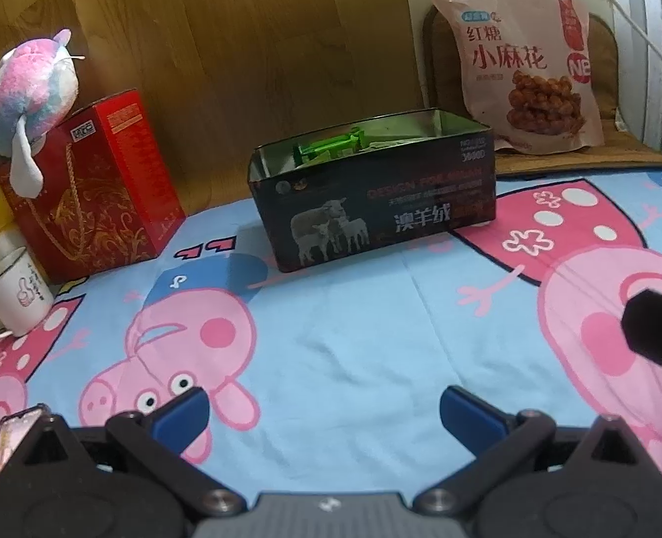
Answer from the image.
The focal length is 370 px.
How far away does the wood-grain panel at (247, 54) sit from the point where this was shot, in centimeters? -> 40.3 cm
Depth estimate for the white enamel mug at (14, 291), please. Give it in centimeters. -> 31.8 cm
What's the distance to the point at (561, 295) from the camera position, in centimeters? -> 22.1 cm
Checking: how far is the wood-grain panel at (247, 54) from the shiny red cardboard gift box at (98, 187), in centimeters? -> 24.2 cm
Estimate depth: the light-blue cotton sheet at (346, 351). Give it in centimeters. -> 22.7 cm
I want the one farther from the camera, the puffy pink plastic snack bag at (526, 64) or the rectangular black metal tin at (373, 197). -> The puffy pink plastic snack bag
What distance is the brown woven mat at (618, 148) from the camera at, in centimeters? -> 39.2 cm
